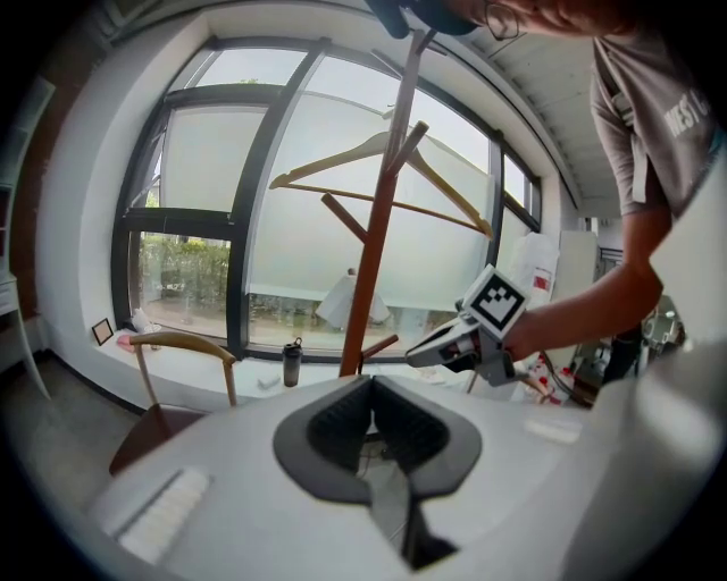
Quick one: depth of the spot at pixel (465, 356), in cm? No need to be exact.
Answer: approx. 25 cm
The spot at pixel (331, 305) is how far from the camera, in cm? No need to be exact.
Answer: approx. 31 cm
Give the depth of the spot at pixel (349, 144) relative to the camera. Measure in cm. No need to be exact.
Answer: approx. 81 cm
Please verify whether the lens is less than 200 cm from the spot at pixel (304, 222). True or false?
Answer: true
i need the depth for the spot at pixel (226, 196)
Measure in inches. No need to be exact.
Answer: approx. 26 in
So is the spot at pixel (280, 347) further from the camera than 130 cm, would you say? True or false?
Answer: false
